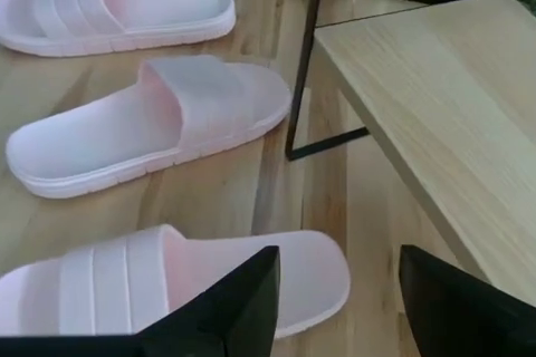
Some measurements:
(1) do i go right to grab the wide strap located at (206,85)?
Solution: No
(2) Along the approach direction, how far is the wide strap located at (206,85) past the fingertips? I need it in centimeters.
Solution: Approximately 24.1cm
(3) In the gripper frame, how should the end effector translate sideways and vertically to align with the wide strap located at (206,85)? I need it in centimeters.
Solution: 10.5cm to the left and 3.7cm up
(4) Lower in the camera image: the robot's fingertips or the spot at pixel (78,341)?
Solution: The spot at pixel (78,341)
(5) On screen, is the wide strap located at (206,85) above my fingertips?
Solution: Yes
